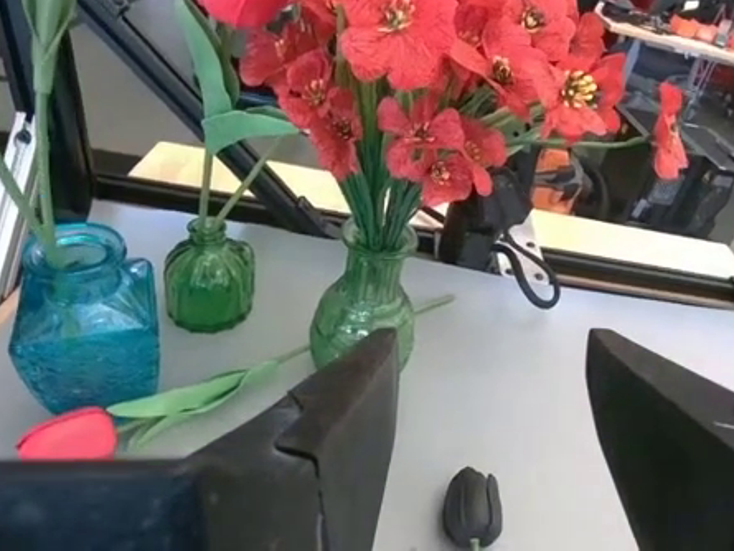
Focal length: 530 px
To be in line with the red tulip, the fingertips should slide 8.6 inches left.
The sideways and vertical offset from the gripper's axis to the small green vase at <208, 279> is 7.4 inches left and 3.9 inches down.
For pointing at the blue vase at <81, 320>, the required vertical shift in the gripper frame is down.
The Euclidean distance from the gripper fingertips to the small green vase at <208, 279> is 13.4 inches.
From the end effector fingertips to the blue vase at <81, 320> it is 10.4 inches.
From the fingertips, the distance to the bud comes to 9.7 inches.
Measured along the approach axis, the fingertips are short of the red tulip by 5.6 inches.
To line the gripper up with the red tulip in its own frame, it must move 5.5 inches down.
